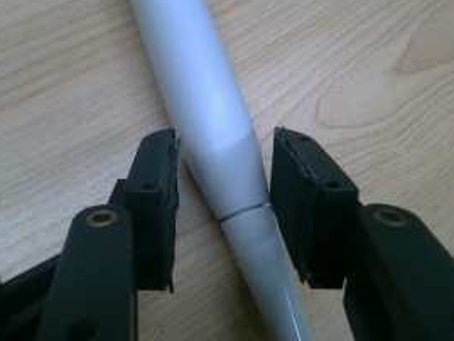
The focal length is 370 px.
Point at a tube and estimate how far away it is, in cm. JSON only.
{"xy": [193, 73], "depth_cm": 9.9}
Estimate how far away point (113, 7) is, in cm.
14.2
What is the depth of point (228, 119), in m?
0.10
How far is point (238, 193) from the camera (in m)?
0.09
